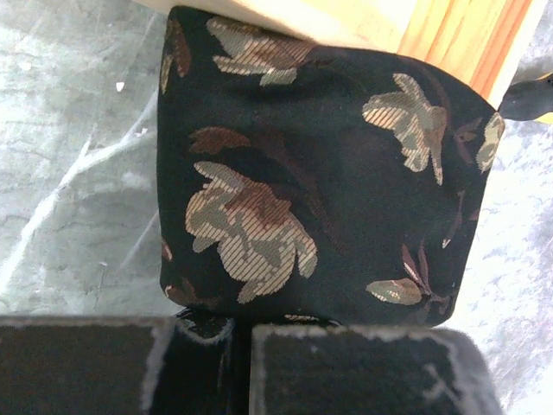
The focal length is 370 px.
**Question:** Which object has the greater depth, the surface at <524, 394> or the surface at <465, 280>?
[A] the surface at <465, 280>
[B] the surface at <524, 394>
**Answer:** [B] the surface at <524, 394>

**Question:** Using depth, how far is the surface at <282, 135> from the surface at <449, 292>?
[A] 0.120m
[B] 0.039m
[C] 0.068m
**Answer:** [C] 0.068m

**Question:** Give me the range from the camera to the surface at <449, 292>.
[A] 0.066m
[B] 0.106m
**Answer:** [B] 0.106m

**Question:** Between the surface at <124, 274> and the surface at <419, 274>, how far is it?
[A] 0.096m
[B] 0.138m
**Answer:** [A] 0.096m

